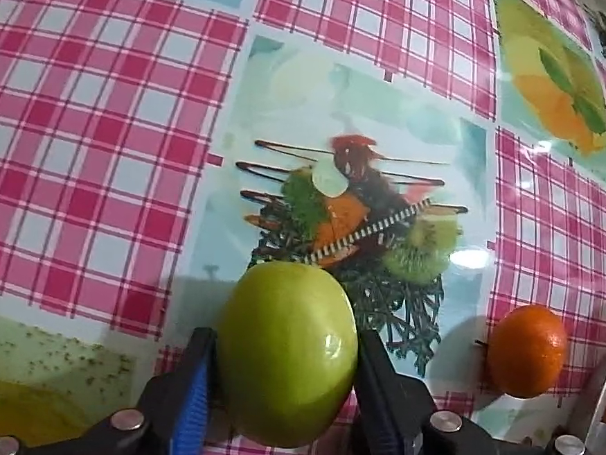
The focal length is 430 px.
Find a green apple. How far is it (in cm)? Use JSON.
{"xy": [287, 347], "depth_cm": 9.8}
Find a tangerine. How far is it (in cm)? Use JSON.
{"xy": [525, 361], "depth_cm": 12.9}
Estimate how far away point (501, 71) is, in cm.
19.1
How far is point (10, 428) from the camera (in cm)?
10.1
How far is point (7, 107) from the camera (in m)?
0.12
